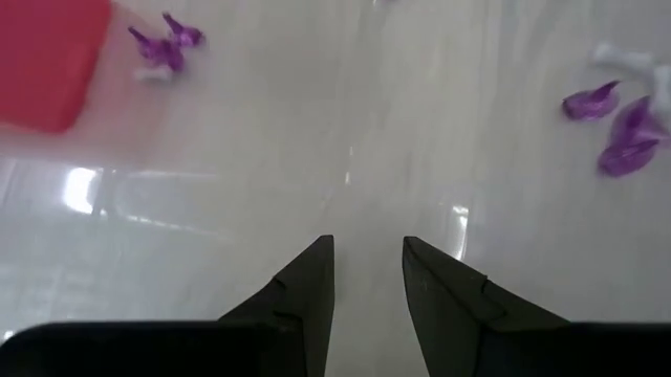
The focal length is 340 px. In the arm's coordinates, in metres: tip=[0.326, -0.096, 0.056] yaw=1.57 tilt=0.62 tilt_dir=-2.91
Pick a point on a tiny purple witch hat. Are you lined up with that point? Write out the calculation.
Tiny purple witch hat: at (187, 36)
Going straight down, the gripper lands at: (379, 261)
Error right in the image: about -0.119 m
Error up in the image: about 0.144 m
Image right, in the arm's axes = (cos(yaw), sin(yaw)) = (cos(1.57), sin(1.57)) = (0.001, 1.000)
Image up, in the arm's axes = (-sin(yaw), cos(yaw)) = (-1.000, 0.001)
Move = error right * image right + error up * image up = -0.119 * (0.001, 1.000) + 0.144 * (-1.000, 0.001) = (-0.144, -0.119) m
New position = tip + move = (0.326, -0.096) + (-0.144, -0.119) = (0.182, -0.215) m
Distance to move = sqrt((-0.144)^2 + (-0.119)^2) = 0.187 m
Lined up (within 0.02 m)? 0.187 >= 0.02, so no
